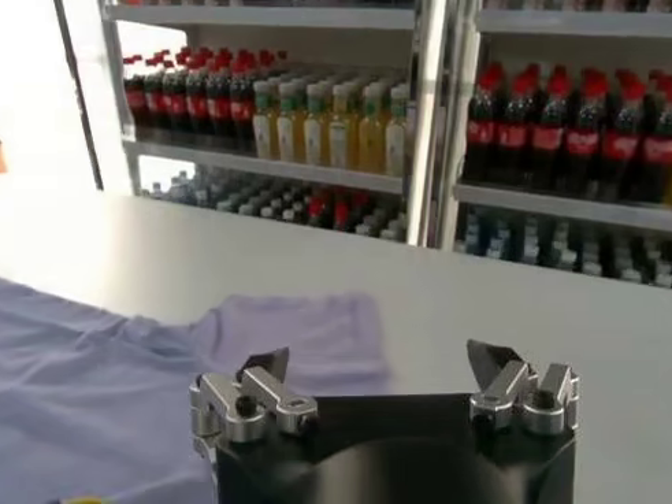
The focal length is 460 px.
Question: If I drew a straight line from the shirt at <63, 370> to point <463, 232>, how long would it be? A rough figure will do. Answer in a sentence.
Answer: Measured point to point, the shirt at <63, 370> and point <463, 232> are 101 cm apart.

Question: Point <530, 359> or point <147, 441>: which one is farther away from the camera? Answer in a sentence.
Answer: In this photo, of point <530, 359> and point <147, 441>, the more distant one is point <530, 359>.

Question: Point <367, 158> or the shirt at <63, 370>: which one is farther away from the camera? Answer in a sentence.
Answer: Comparing point <367, 158> with the shirt at <63, 370>, the object at greater depth is point <367, 158>.

Question: Checking: how far is point <11, 85> from my camera right now? A rough figure will do. Answer in a sentence.
Answer: The distance between the lens and point <11, 85> is 244 cm.

